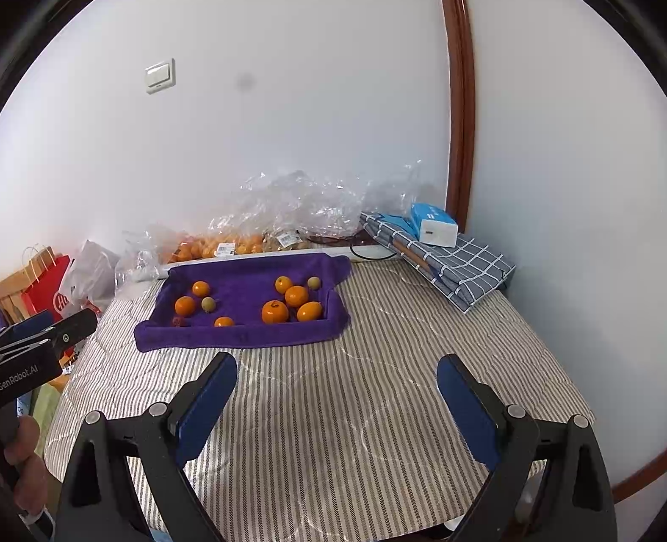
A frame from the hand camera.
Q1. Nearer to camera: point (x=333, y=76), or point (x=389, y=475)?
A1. point (x=389, y=475)

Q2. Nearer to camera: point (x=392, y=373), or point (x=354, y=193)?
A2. point (x=392, y=373)

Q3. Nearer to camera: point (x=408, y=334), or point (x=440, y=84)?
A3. point (x=408, y=334)

